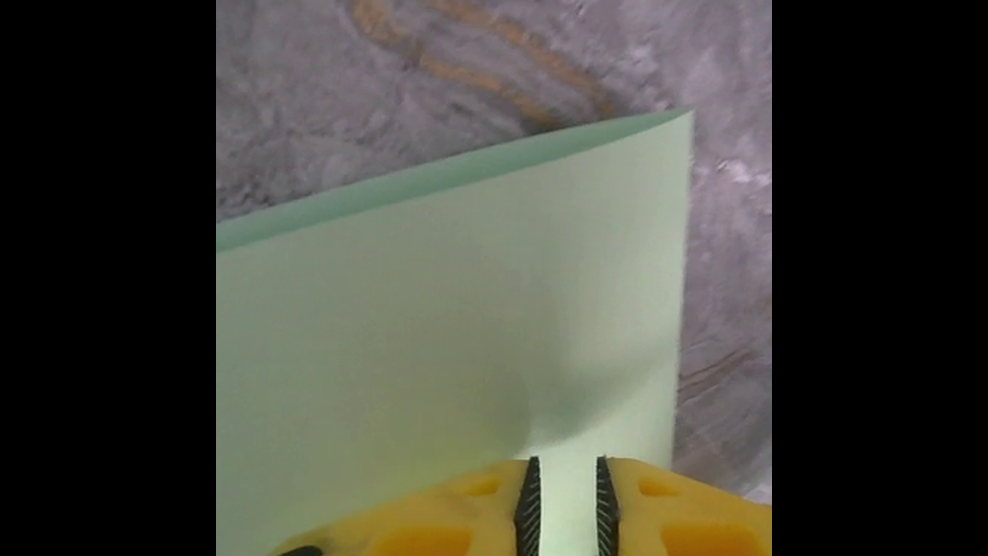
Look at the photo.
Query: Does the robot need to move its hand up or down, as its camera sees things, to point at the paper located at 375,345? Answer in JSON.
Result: {"answer": "up"}
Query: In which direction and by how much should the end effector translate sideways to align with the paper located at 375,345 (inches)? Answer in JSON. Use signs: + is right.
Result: {"right_in": -1.0}
